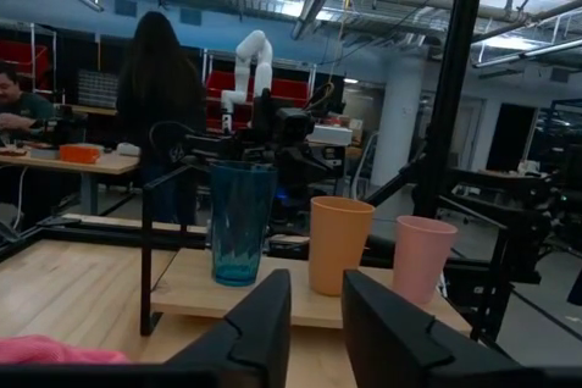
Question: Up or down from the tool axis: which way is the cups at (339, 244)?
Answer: down

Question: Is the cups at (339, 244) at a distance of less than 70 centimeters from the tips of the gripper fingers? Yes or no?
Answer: yes

